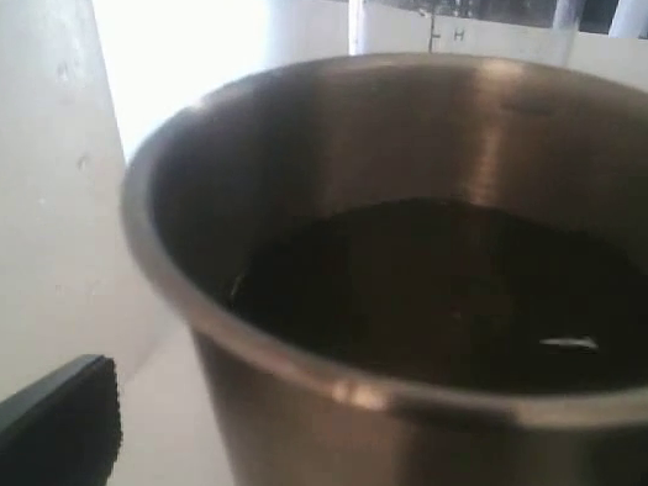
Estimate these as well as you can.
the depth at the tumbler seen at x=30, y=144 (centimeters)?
15
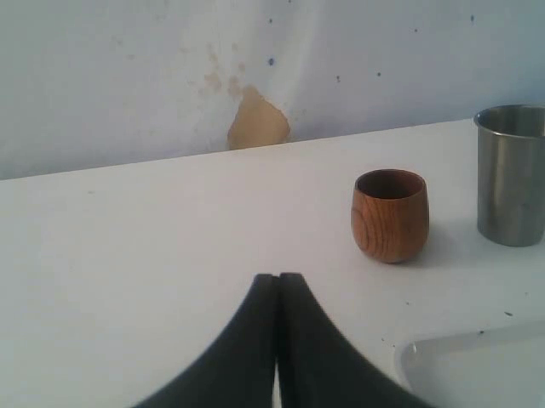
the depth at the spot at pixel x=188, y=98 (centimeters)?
72
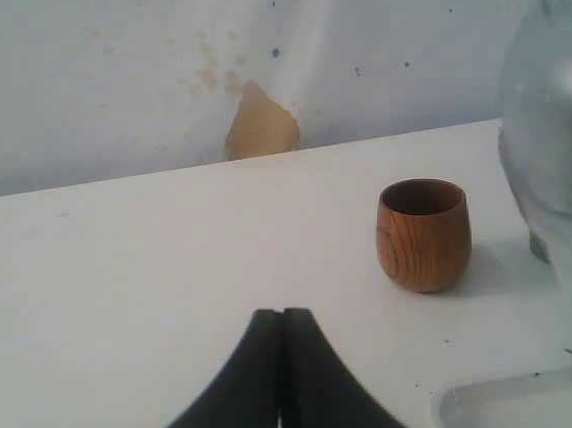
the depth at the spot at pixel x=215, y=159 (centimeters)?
76
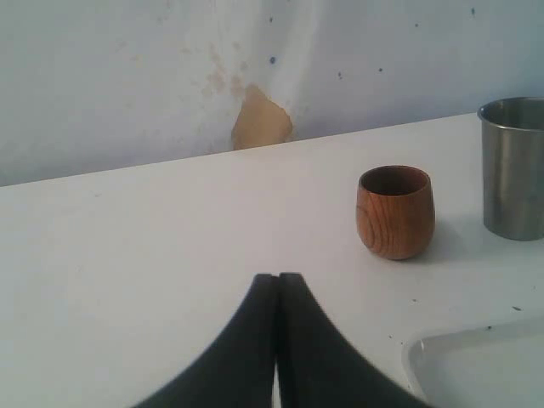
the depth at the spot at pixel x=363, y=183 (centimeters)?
42
